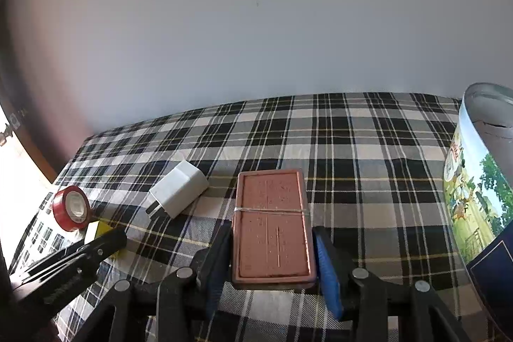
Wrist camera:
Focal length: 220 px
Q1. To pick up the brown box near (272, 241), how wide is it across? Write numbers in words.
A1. four centimetres

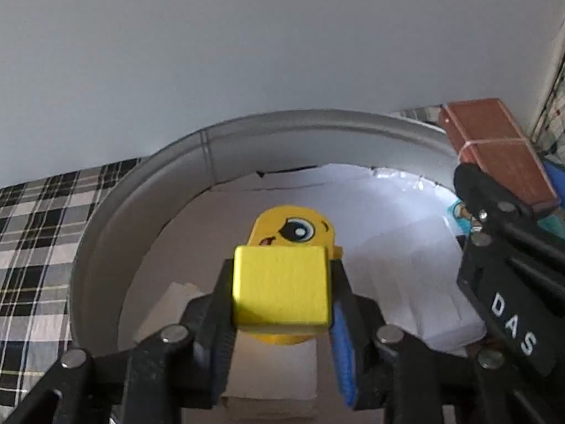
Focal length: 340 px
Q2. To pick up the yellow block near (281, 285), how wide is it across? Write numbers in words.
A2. three centimetres

